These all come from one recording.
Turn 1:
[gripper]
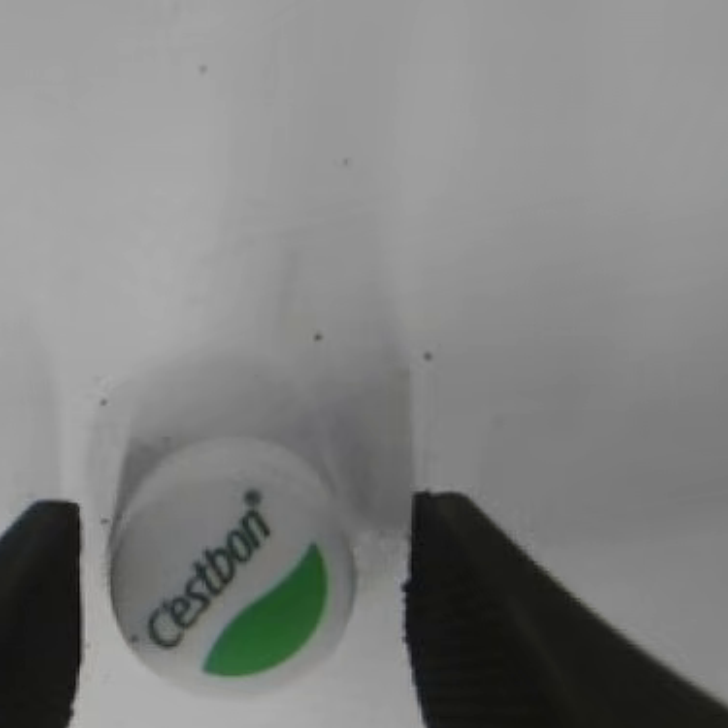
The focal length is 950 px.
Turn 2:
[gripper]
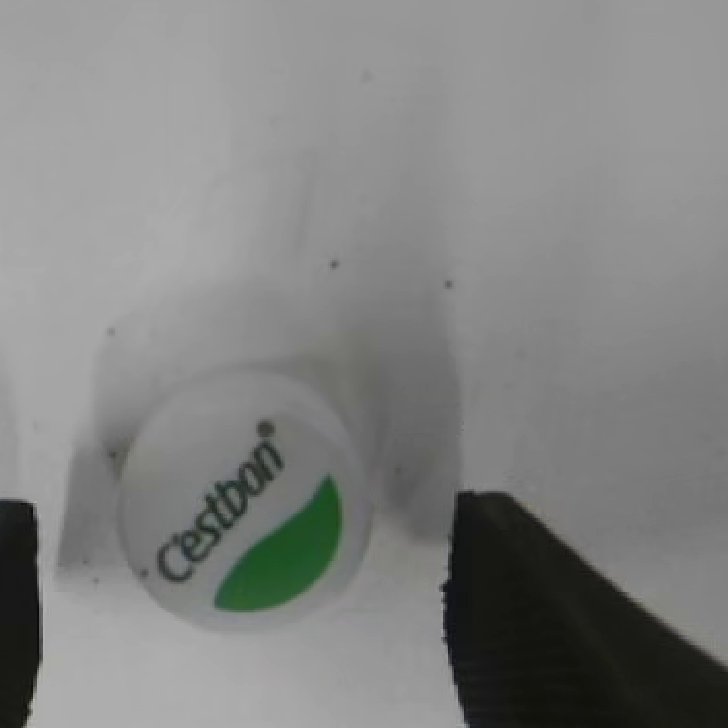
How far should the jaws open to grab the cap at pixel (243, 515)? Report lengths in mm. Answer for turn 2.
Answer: 29
